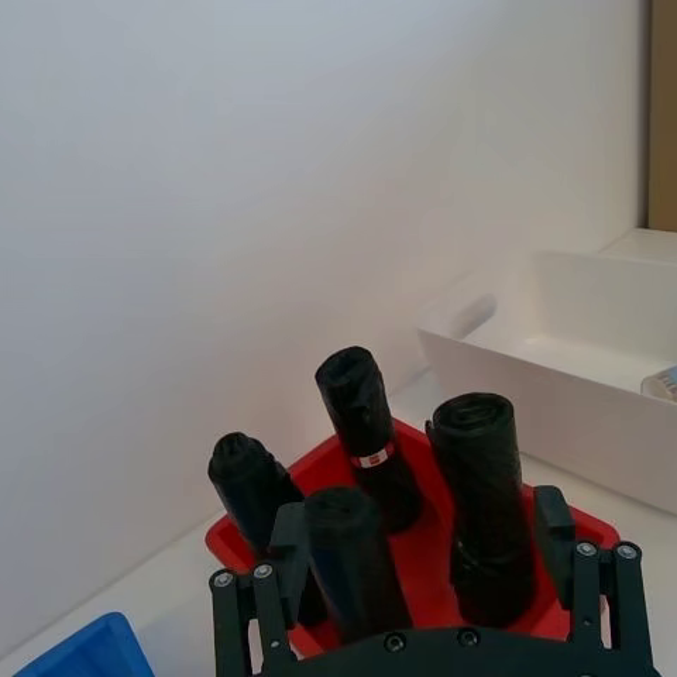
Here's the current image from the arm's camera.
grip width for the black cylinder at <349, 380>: 3.7 centimeters.
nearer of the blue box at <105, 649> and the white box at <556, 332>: The blue box.
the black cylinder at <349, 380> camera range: 38.1 centimeters.
